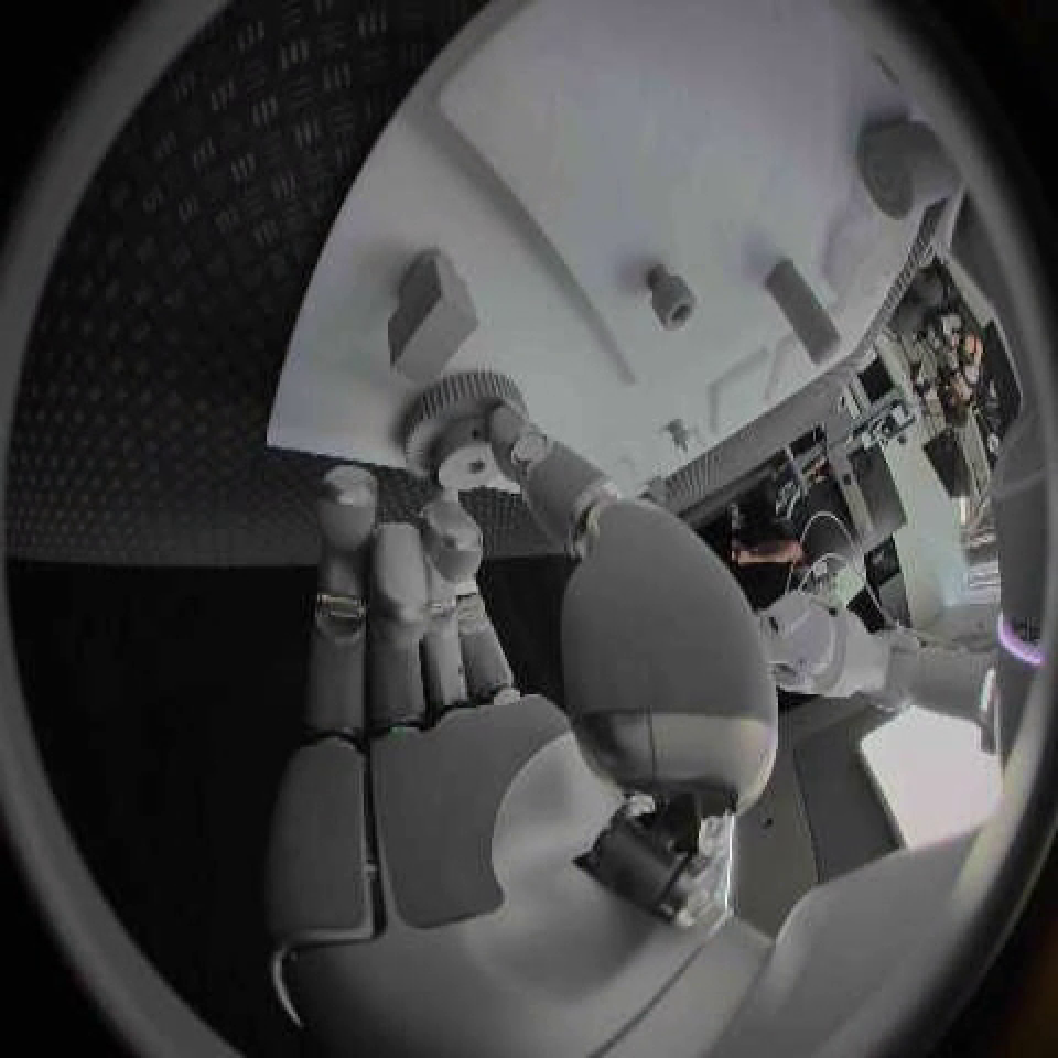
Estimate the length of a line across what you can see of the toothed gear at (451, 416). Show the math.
Real size ≈ 5.2 cm
Opposite edges: (405, 448), (508, 379)
Apparent size = sqrt((508 - 405)^2 + (448 - 379)^2) = 124 px
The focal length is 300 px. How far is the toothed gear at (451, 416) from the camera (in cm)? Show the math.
Distance from the camera = focal length * real size / apparent size = 300 * 5.2 / 124 = 12.6 cm
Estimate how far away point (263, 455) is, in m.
0.108
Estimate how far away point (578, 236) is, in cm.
6.9
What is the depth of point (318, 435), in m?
0.114
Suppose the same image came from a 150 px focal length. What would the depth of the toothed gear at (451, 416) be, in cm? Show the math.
Distance from the camera = focal length * real size / apparent size = 150 * 5.2 / 124 = 6.3 cm
